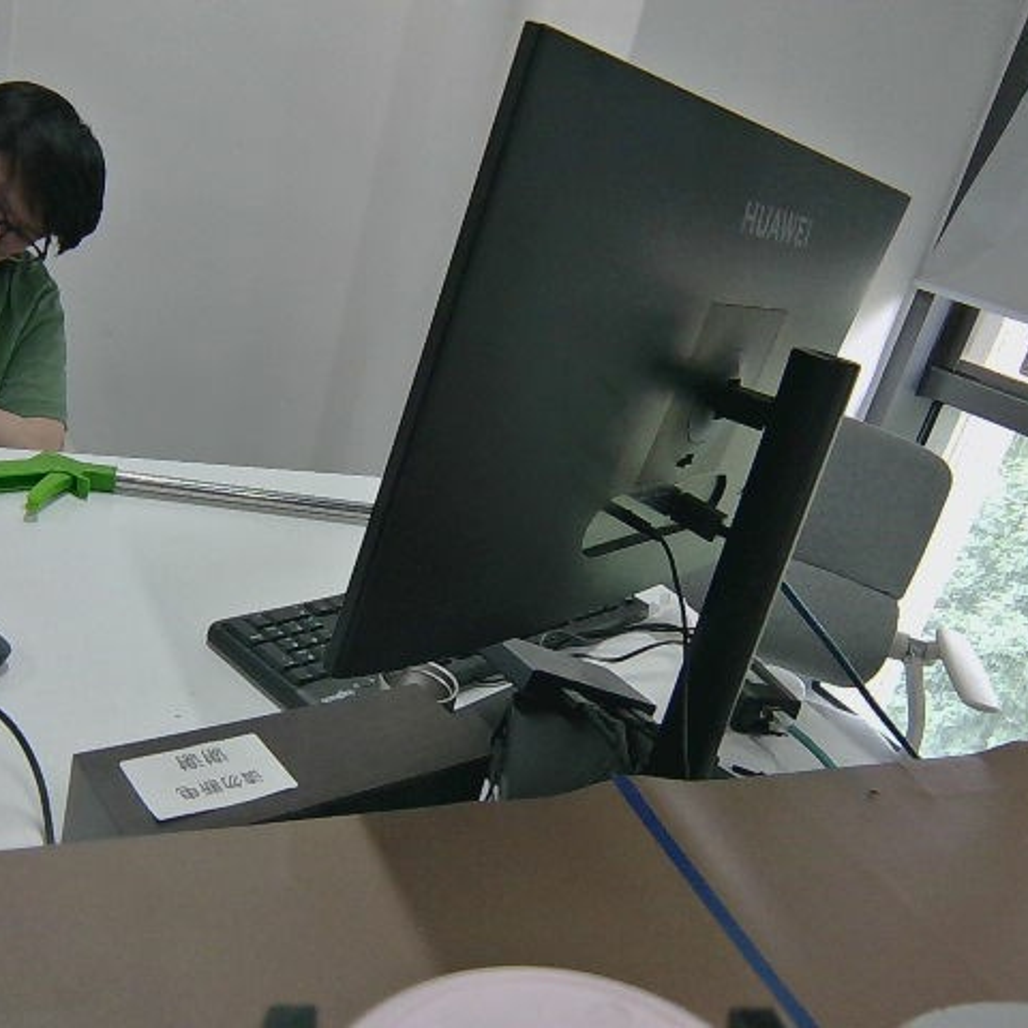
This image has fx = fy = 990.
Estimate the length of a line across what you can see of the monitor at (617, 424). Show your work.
Physical size ≈ 31.3 cm
Edges: (555, 624), (718, 107)
Apparent size = √((718 - 555)² + (624 - 107)²) = 542 px
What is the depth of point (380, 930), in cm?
39.8
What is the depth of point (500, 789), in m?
0.65
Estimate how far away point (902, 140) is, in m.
2.03
